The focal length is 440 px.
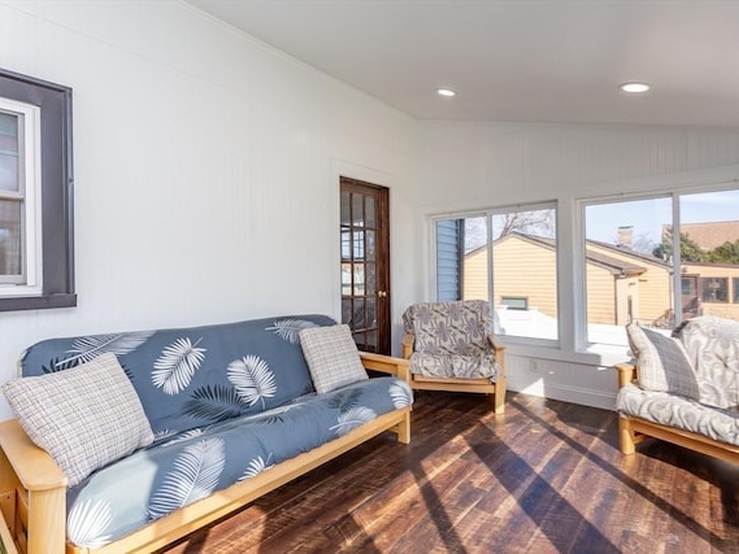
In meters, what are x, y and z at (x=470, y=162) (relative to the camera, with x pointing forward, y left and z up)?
(4.62, -1.07, 1.21)

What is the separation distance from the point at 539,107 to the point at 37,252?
348cm

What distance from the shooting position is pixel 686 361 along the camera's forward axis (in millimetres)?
2822

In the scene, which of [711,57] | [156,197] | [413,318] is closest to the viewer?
[711,57]

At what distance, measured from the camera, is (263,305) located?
10.9 ft

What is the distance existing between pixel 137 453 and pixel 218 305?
1.28m

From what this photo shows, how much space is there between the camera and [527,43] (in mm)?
2377

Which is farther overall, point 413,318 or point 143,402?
point 413,318

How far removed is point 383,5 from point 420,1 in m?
0.24

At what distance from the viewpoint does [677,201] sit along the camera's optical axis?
3.47 m

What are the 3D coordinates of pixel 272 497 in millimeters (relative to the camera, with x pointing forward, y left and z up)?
(2323, 519, -1175)

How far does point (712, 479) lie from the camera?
8.03 ft

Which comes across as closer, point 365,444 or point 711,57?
point 711,57

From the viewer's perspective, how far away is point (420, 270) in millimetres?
5083

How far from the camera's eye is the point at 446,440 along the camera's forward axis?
3.06 m

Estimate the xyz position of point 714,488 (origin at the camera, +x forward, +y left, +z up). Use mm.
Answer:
(2341, -1849, -1134)

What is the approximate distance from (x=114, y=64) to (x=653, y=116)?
139 inches

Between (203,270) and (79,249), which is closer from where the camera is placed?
(79,249)

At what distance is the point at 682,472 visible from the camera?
99.5 inches

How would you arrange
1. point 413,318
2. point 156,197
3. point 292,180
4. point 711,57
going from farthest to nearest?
1. point 413,318
2. point 292,180
3. point 156,197
4. point 711,57

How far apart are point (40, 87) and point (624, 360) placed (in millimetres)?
4351

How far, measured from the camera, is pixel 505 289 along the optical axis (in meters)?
4.52

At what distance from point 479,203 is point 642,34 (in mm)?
2617
